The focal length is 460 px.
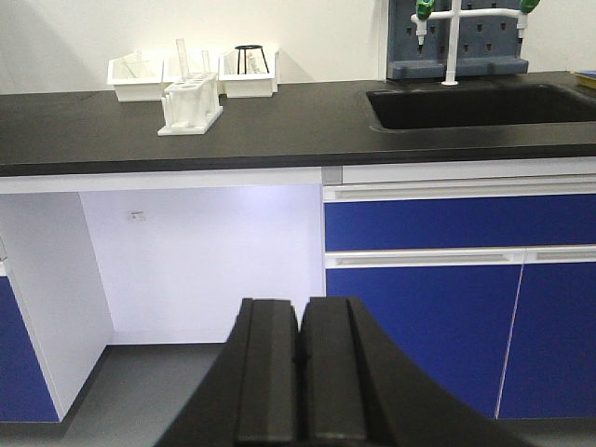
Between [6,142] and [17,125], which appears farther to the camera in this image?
[17,125]

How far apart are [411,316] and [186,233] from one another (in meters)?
0.680

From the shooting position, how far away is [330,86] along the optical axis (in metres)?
1.424

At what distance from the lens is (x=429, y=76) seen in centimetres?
138.3

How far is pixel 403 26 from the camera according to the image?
140.4 cm

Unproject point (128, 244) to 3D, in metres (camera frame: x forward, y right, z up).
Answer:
(1.355, -0.498, -0.104)

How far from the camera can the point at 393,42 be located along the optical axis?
4.673 ft

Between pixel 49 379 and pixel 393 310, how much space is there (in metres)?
0.852

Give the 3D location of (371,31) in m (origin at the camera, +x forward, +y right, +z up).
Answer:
(1.445, 0.227, 0.556)

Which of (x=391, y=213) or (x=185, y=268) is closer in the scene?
(x=391, y=213)

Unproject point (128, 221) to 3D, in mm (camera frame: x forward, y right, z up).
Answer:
(1321, -485, -35)

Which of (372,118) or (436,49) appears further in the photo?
(436,49)

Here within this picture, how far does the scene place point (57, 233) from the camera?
3.866 feet

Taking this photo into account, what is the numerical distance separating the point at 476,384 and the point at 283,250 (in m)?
0.600

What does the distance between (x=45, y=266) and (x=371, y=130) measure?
0.838 meters

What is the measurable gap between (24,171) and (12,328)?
16.37 inches

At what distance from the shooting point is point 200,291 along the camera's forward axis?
1417 millimetres

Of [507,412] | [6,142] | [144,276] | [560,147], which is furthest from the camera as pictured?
[144,276]

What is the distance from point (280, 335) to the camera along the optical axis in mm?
98

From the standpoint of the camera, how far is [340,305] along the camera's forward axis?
0.111 m

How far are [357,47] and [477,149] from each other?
785 mm

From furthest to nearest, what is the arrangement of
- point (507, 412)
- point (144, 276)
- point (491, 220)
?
1. point (144, 276)
2. point (507, 412)
3. point (491, 220)

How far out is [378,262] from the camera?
3.051 ft
